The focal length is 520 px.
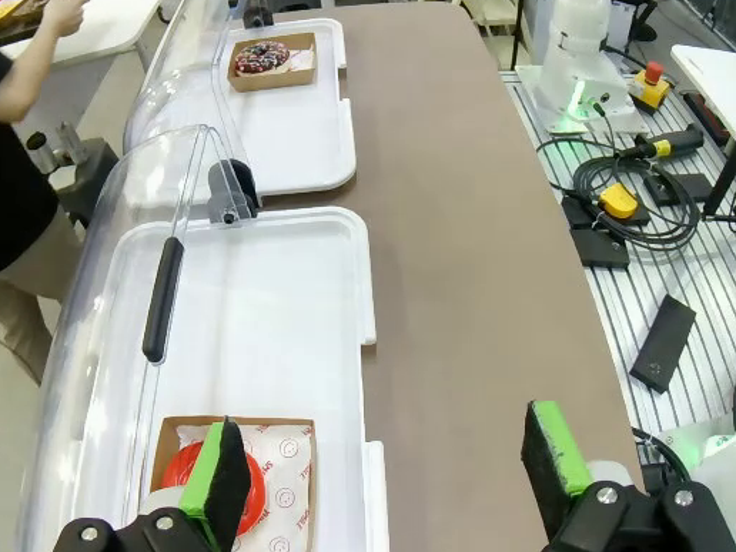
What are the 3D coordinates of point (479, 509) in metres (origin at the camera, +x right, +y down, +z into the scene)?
(0.100, 0.205, 0.417)

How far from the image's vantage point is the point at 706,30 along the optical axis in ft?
9.397

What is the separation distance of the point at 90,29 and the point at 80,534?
4.433ft

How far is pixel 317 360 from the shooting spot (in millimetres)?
502

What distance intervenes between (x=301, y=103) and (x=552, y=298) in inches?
18.16

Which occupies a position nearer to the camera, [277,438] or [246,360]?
[277,438]

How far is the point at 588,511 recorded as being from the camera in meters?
0.086

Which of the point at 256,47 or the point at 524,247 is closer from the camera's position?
the point at 524,247

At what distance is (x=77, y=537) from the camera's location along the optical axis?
0.275ft

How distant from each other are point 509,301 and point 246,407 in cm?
29.3

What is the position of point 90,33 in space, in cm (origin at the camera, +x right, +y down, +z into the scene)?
(-67.7, -60.1, 105.0)

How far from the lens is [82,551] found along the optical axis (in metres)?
0.080

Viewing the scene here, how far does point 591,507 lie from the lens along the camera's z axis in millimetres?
87

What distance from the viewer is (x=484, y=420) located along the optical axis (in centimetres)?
46.7

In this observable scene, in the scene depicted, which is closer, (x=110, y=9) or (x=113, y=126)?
(x=110, y=9)

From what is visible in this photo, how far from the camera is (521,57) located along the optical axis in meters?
2.097

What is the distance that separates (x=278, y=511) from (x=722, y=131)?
111.4 centimetres

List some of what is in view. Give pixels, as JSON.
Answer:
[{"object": "red donut", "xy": [254, 508]}]
